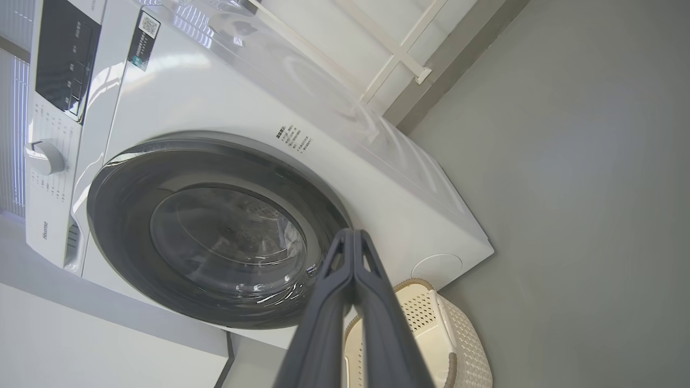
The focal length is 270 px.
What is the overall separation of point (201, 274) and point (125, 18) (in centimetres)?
47.0

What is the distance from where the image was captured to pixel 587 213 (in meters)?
0.423

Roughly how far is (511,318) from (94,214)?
710 mm

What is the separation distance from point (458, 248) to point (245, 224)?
1.444ft

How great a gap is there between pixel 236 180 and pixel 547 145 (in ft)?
2.054

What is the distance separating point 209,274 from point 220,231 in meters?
0.100

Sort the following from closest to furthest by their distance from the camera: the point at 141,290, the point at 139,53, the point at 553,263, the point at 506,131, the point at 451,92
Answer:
the point at 139,53 → the point at 553,263 → the point at 141,290 → the point at 506,131 → the point at 451,92

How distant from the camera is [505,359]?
1.370 ft

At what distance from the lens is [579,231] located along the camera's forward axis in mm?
419

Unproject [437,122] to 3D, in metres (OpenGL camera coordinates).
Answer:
(0.346, 0.260, -0.977)

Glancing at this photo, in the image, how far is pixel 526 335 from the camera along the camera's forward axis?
409 millimetres

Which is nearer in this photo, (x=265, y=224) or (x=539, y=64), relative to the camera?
(x=265, y=224)

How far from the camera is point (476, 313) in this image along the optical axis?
1.634 feet

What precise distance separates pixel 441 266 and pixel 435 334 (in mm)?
155

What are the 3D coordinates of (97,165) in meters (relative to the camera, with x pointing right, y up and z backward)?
(-0.384, 0.042, -0.396)

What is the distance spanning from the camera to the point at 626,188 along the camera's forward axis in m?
0.391

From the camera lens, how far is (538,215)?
1.623 ft

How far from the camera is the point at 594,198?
16.70 inches

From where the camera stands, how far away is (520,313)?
0.434 meters

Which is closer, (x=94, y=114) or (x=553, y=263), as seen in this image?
(x=94, y=114)

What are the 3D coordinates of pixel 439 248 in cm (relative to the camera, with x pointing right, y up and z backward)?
(18.3, -10.7, -50.5)

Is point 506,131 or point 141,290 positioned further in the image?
point 506,131

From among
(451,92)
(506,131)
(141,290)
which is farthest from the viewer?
(451,92)
